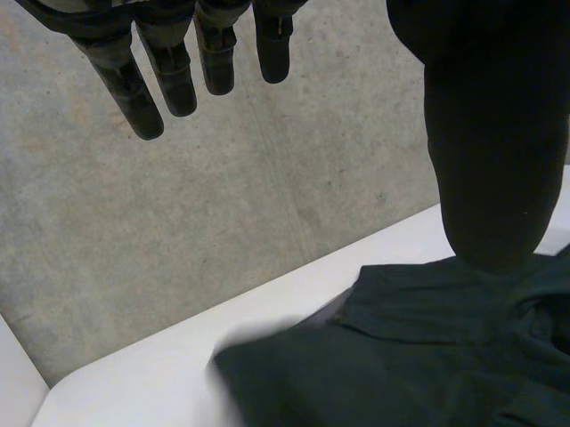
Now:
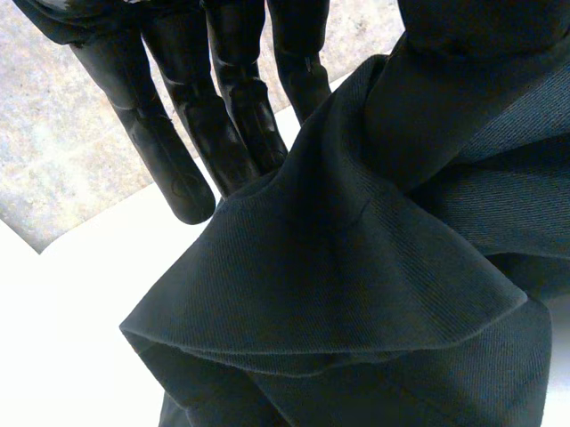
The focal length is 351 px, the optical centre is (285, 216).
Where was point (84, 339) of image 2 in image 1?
out of view
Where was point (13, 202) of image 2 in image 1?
[41, 333]
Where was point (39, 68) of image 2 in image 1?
[98, 221]
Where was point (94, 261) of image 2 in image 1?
[101, 415]
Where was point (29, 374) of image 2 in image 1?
out of view
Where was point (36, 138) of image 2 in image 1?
[79, 277]
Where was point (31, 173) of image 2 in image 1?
[65, 308]
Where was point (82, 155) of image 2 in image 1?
[115, 294]
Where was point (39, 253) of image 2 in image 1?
[51, 387]
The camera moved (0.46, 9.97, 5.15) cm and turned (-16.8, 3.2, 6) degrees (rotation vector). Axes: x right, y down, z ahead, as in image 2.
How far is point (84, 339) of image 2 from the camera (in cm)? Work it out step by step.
In image 1: out of view, so can't triangulate
Depth by eye ~ 39.6 cm
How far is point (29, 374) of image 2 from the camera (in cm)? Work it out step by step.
In image 1: out of view, so can't triangulate
Depth by eye ~ 38.6 cm
